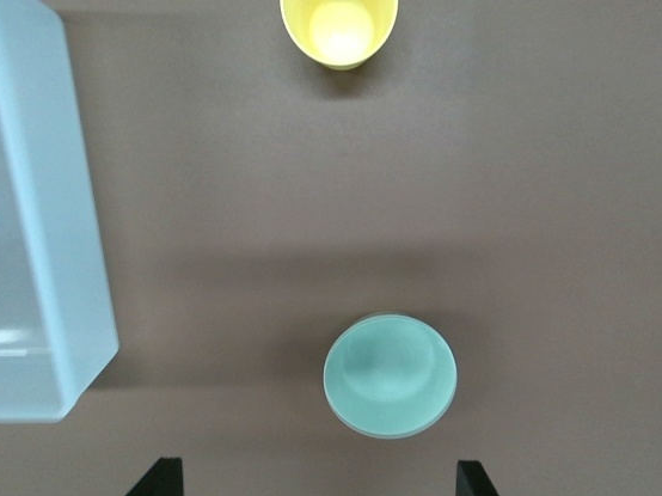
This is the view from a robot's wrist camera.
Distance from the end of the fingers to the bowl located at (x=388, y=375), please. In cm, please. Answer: It's 31.1 cm.
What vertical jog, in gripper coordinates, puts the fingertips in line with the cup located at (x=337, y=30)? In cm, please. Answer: The up/down move of the end effector in its own frame that lines it up with the cup located at (x=337, y=30) is 25.6 cm up.
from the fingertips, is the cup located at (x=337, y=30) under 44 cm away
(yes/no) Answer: yes
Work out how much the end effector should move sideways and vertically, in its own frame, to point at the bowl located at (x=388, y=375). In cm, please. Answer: The gripper should go 4.8 cm right and 4.9 cm down.
